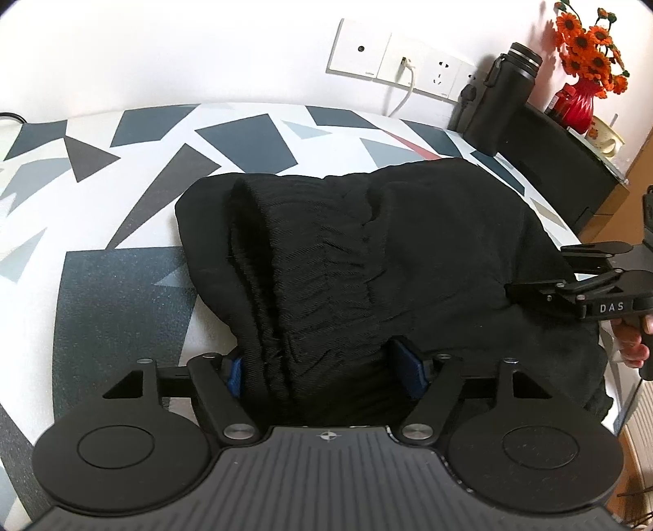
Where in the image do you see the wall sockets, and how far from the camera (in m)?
(396,60), 0.411 m

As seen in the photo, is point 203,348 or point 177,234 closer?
point 203,348

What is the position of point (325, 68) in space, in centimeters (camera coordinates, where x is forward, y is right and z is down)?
(39.4, -0.3, -31.0)

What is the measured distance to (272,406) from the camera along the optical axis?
0.11m

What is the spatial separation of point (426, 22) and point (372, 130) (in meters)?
0.24

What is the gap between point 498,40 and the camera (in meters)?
0.41

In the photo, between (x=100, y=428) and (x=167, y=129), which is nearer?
(x=100, y=428)

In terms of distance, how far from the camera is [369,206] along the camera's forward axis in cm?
16.1

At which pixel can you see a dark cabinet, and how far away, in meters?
(563, 163), 0.451 meters

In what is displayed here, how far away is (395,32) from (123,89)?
422 millimetres

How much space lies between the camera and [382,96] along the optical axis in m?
0.47

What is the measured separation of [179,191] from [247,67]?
25.2cm

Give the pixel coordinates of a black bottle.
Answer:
(502,98)

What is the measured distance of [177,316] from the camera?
0.546ft

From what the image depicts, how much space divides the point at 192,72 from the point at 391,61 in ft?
1.03

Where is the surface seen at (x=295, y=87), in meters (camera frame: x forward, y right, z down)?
(0.406, -0.049, -0.279)

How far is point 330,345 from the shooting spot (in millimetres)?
118

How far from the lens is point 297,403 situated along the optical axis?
111 mm

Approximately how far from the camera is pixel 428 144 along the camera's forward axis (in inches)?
17.72

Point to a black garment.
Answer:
(367,253)

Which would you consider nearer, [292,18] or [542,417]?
[542,417]
